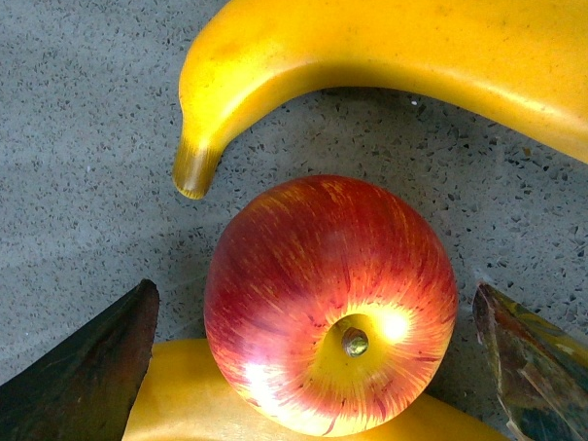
Question: Passing an item from the spot of the apple to the spot of the large banana at [489, 44], which image direction does it move: right or left?
Answer: right

Question: Which way should the gripper move sideways to bump into the large banana at [489, 44], right or left, from the camera's view?
Answer: right

Question: Of the apple or the curved banana at [187, 402], which would a left-moving sweep hit last?
Answer: the curved banana

Question: Which image half, left or right, should the arm drop a lid in so it shares a side with the curved banana at [187, 402]?
Answer: left

Question: Scanning the photo from top to bottom, which of the apple or the large banana at [489, 44] would you reach first?
Answer: the large banana

